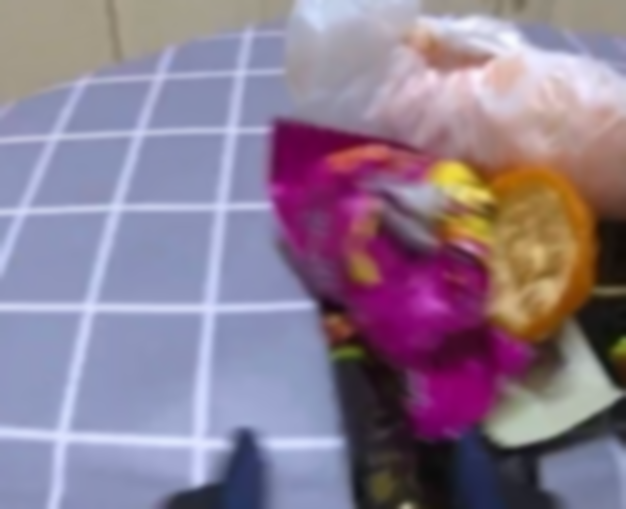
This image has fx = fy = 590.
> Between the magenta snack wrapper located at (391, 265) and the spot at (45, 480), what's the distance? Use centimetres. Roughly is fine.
9
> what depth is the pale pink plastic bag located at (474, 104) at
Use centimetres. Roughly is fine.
14
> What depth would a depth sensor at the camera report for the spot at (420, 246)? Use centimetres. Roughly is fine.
12
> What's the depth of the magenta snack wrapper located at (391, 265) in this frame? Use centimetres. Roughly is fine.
13
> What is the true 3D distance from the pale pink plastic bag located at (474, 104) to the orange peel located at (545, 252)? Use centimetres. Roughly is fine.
4
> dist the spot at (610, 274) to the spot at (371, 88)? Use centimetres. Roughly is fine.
8
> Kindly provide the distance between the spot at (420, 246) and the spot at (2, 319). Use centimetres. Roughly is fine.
12
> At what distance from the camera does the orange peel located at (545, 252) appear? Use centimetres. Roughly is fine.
12
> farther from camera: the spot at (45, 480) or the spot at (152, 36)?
spot at (152, 36)
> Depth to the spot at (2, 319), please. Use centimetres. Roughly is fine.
15
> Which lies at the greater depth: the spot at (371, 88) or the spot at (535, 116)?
spot at (371, 88)
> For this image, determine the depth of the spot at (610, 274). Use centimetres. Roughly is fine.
15
